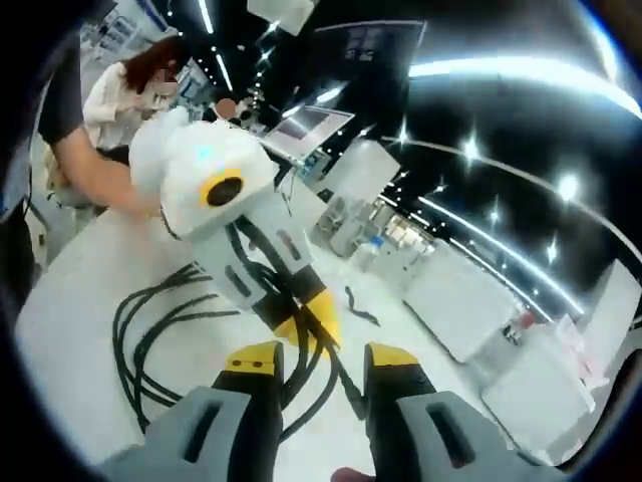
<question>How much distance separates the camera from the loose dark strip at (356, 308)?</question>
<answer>Looks like 44.1 centimetres.</answer>
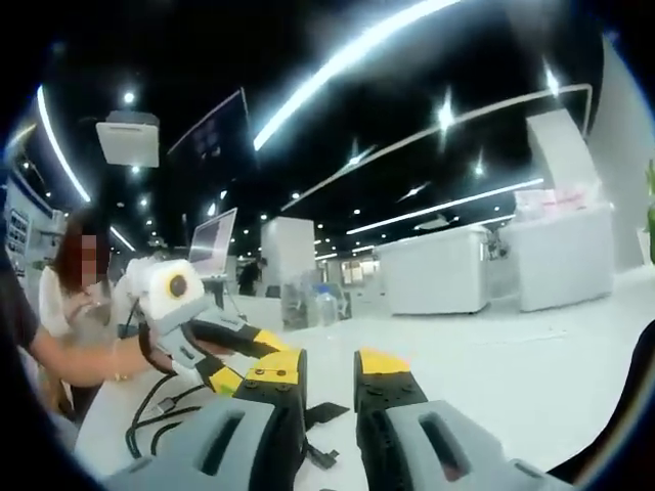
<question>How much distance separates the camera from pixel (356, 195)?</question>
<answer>Looks like 470.8 centimetres.</answer>
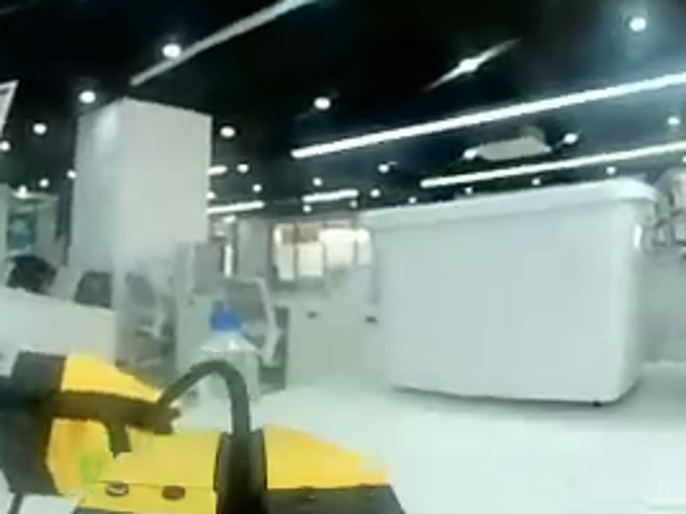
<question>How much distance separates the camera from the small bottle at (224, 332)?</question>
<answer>Looks like 54.9 centimetres.</answer>
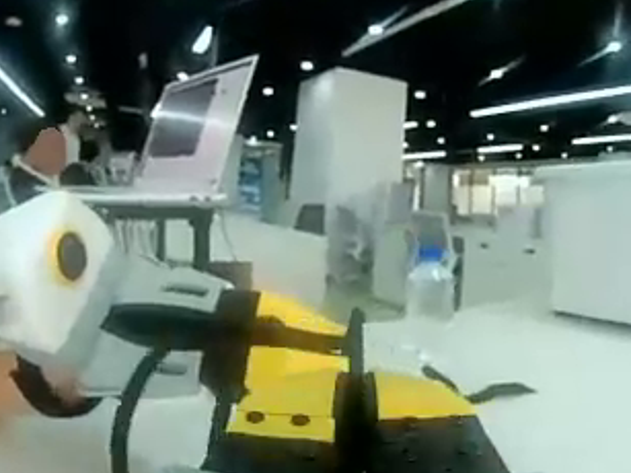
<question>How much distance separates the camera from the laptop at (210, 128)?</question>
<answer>Looks like 73.1 centimetres.</answer>
